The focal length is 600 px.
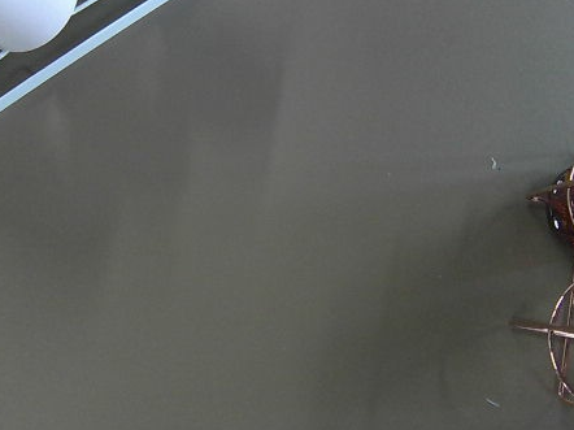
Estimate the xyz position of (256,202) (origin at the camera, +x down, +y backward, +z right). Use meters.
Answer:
(-0.009, -0.418, -0.021)

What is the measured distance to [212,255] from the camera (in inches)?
16.16

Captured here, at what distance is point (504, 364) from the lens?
418 millimetres

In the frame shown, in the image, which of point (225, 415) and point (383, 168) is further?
point (383, 168)

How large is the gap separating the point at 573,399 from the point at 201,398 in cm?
25.3

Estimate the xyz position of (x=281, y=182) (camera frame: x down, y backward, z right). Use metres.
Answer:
(-0.023, -0.422, -0.004)

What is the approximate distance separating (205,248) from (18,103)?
16.6cm

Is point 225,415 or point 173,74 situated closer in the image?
point 225,415

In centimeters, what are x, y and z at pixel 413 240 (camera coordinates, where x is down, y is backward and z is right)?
(1.8, -42.5, 8.8)

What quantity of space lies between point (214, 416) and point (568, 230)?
0.880 ft

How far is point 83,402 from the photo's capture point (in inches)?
15.31

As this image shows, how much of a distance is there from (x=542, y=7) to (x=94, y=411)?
42.8 cm

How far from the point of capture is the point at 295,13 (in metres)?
0.441

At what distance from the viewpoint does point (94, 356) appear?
39.4cm

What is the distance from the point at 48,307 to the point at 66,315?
0.044ft

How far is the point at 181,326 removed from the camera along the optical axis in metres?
0.402

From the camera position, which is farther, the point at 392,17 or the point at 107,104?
the point at 392,17

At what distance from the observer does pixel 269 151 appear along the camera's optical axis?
1.392ft

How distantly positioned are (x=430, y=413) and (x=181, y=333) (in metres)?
0.176

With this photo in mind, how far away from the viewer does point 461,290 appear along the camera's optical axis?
42.3cm

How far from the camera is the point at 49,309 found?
1.298 feet
